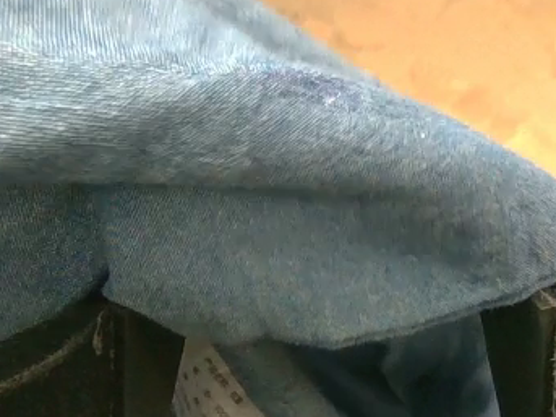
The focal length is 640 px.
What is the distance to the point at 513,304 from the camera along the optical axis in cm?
11.6

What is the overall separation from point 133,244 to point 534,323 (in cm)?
6.9

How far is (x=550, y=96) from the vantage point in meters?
0.585

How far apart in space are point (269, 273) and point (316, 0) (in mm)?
715

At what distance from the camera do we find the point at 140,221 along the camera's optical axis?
11.1 cm

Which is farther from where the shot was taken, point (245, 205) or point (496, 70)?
point (496, 70)

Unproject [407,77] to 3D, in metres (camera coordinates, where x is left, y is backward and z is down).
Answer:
(-0.136, -0.653, -0.137)

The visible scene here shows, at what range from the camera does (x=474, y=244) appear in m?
0.105

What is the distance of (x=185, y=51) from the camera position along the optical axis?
0.378 feet

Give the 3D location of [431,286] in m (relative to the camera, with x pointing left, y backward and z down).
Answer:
(-0.026, -0.107, 0.013)

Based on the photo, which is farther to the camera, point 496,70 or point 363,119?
point 496,70

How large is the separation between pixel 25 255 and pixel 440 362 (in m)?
0.094

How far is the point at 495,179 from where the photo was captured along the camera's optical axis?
10.5 cm

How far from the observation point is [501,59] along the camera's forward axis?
2.066 feet

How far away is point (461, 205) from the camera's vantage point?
0.103 m

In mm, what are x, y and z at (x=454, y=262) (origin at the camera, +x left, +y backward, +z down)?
(-30, -107, 9)

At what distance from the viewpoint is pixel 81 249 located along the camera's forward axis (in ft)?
0.381

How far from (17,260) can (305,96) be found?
0.197 feet

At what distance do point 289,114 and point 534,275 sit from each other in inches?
1.98
